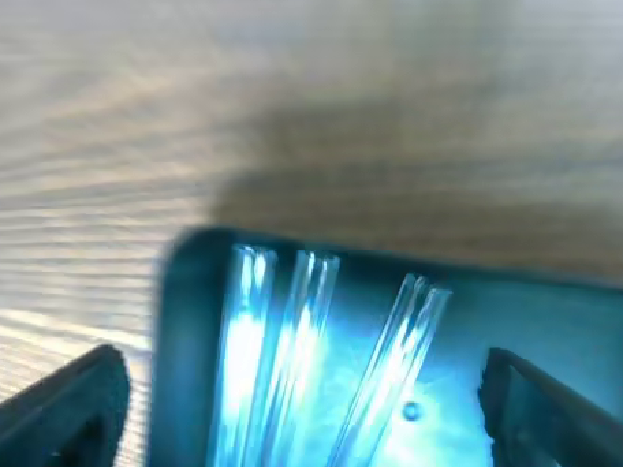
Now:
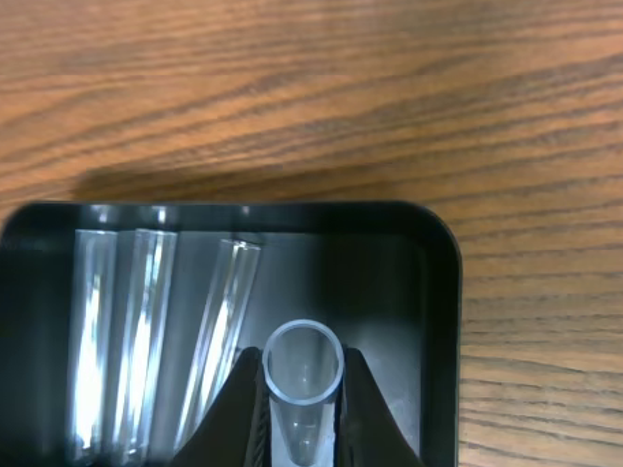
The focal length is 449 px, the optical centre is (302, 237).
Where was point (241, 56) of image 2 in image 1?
[452, 51]
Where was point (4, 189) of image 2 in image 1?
[135, 179]
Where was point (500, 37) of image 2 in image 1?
out of view
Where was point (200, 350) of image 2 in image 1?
[368, 395]
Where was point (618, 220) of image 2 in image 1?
out of view
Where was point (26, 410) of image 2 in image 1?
[174, 444]
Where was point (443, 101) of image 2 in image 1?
out of view
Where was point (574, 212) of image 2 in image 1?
out of view
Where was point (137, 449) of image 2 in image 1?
out of view
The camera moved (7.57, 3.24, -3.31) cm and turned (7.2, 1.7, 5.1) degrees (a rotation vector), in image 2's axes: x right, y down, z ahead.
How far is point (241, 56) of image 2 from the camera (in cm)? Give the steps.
Same point in image 1: (452, 51)
Lens distortion: small
Without the rotation = (452, 51) rotated by (-7.2, -1.7, -5.1) degrees = (417, 104)
Shift in x = 417 - 241 = 176 px
Pixels from centre = 417 - 302 = 115 px
Depth = (focal length × move right - pixels from centre × move ahead) / shift = (449 × 7.57 - 115 × (-3.31)) / 176 = (3398.93 - (-380.65)) / 176 = 3779.58 / 176 = 21.5 cm
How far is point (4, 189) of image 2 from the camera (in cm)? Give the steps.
Same point in image 1: (135, 179)
Lens distortion: small
Without the rotation = (135, 179) rotated by (-7.2, -1.7, -5.1) degrees = (119, 251)
Shift in x = 119 - 4 = 115 px
Pixels from centre = 119 - 302 = -183 px
Depth = (focal length × move right - pixels from centre × move ahead) / shift = (449 × 7.57 - (-183) × (-3.31)) / 115 = (3398.93 - 605.73) / 115 = 2793.2 / 115 = 24.3 cm
